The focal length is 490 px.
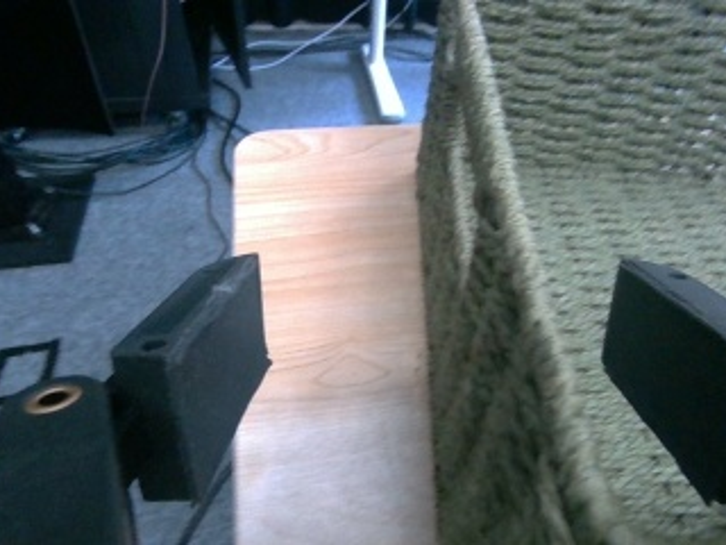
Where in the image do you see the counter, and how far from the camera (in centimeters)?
(330, 282), 24.6 centimeters

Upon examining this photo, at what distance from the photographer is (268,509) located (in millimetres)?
173

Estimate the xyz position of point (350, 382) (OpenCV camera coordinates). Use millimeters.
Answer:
(-5, 46, 207)

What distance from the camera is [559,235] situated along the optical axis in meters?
0.274

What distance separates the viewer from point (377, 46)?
1.646 meters

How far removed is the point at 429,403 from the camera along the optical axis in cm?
20.1

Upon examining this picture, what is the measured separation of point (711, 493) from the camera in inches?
2.76

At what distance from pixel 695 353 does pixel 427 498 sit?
0.412ft

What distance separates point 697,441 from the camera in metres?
0.073

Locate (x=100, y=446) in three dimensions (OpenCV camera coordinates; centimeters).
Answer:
(-3.0, 2.0, 5.7)

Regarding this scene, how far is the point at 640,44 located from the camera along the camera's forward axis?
0.838 feet

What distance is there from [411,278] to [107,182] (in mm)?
1192

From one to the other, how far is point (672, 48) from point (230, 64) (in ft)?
5.538

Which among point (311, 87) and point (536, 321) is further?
point (311, 87)

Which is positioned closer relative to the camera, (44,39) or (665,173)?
(665,173)

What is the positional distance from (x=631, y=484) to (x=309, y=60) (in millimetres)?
1819

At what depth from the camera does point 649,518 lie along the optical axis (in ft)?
0.545

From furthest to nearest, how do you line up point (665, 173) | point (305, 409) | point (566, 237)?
point (665, 173), point (566, 237), point (305, 409)
